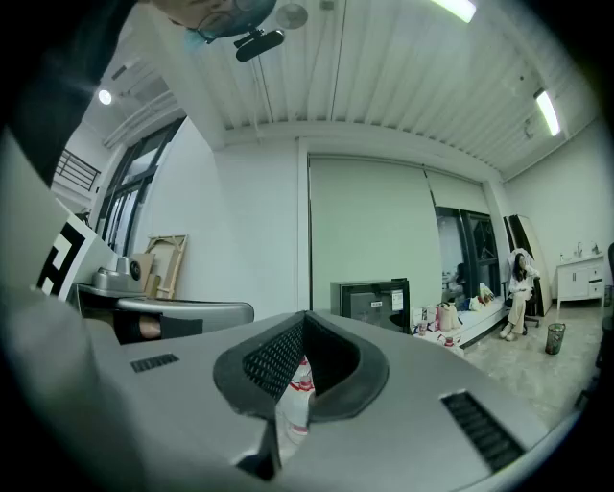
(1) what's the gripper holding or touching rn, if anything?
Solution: something white with red marks between the jaws, can't tell if it's gripped
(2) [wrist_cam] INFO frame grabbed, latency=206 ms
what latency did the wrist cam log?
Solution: The wrist cam logged a latency of 206 ms.
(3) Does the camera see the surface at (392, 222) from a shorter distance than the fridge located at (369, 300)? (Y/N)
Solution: N.
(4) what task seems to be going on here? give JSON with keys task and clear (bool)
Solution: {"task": "possibly handling an item at the gripper, exact task not evident", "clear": false}
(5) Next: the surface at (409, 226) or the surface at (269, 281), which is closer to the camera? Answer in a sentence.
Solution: That's the surface at (269, 281).
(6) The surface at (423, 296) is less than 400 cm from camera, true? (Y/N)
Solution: Y.
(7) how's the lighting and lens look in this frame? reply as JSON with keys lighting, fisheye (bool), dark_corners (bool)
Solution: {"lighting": "indoor, ceiling lights on", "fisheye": true, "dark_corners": true}
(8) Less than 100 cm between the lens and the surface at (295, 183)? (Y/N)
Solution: N.
